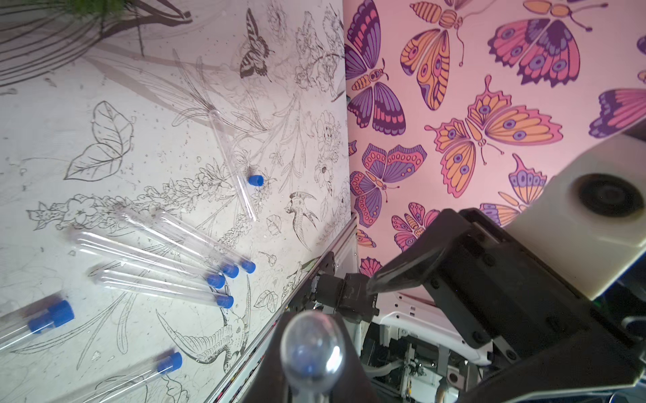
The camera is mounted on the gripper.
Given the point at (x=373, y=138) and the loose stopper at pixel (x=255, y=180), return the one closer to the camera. the loose stopper at pixel (x=255, y=180)
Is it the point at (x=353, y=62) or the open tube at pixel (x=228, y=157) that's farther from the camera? the point at (x=353, y=62)
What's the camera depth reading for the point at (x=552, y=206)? about 11.9 centimetres
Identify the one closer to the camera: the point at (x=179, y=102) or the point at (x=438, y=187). the point at (x=179, y=102)
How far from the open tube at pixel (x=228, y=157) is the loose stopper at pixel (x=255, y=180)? about 4.7 centimetres
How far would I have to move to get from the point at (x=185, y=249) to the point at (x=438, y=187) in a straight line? about 61.6 centimetres
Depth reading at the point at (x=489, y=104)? about 51.1 centimetres
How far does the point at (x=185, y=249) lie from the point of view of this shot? about 25.9 centimetres
